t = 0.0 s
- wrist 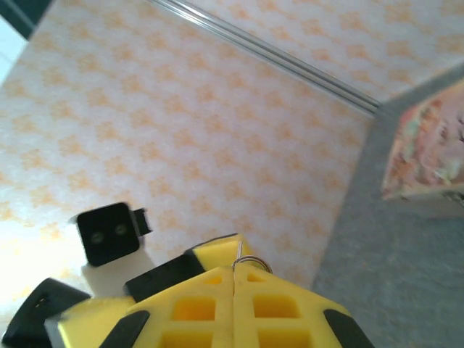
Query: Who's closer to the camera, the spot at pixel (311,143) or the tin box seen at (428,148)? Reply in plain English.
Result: The tin box seen at (428,148).
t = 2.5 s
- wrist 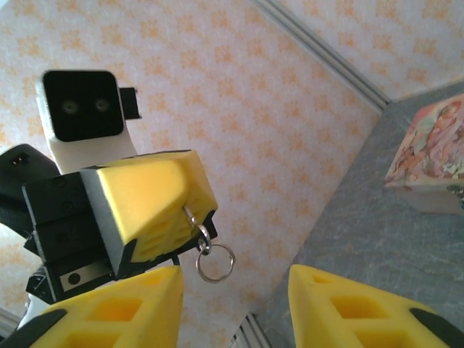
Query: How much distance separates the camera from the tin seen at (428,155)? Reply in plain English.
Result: 438 mm.
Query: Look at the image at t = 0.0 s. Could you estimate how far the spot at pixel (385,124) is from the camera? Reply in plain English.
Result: Roughly 725 mm from the viewpoint.
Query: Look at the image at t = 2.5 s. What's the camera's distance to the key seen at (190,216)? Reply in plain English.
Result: Close to 129 mm.
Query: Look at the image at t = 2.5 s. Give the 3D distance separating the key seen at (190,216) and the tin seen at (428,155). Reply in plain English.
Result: Approximately 448 mm.
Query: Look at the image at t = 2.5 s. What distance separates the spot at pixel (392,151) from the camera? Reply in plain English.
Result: I'd estimate 667 mm.
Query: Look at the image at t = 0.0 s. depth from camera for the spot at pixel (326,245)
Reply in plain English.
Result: Depth: 769 mm.
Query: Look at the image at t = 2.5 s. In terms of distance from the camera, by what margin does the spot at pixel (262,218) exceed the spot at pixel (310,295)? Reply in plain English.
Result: The spot at pixel (262,218) is farther by 718 mm.
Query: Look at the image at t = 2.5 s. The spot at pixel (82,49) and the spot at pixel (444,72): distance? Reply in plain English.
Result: 866 mm or so.
